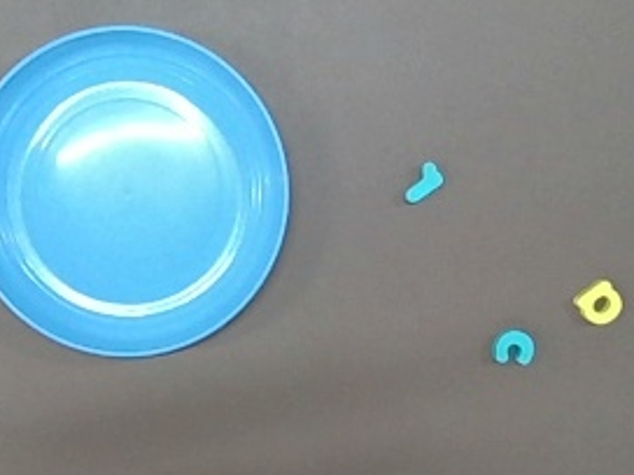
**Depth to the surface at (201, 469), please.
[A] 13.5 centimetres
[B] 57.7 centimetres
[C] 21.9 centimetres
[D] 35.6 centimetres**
B

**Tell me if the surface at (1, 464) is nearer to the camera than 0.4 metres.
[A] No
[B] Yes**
A

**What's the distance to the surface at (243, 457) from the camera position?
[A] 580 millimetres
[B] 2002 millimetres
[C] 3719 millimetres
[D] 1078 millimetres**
A

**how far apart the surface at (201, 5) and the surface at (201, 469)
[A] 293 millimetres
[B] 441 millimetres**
A

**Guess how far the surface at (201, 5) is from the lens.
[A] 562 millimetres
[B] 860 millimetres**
A

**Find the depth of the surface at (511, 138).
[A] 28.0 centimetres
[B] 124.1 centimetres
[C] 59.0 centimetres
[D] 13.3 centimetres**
C

